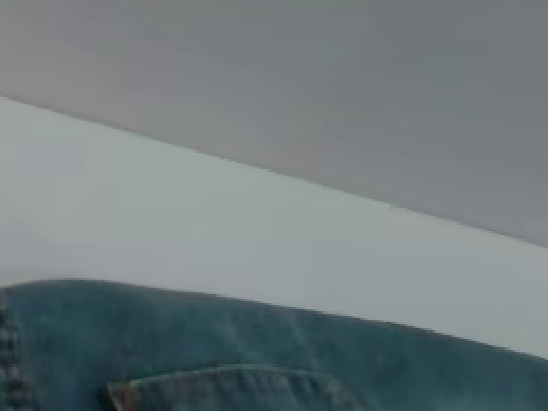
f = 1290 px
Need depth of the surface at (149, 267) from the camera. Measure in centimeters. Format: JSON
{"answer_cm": 44.3}
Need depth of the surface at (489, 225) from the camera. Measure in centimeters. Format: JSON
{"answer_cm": 62.2}
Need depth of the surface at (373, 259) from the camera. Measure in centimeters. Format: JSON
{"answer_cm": 55.1}
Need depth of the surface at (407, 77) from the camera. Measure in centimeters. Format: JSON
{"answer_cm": 50.2}
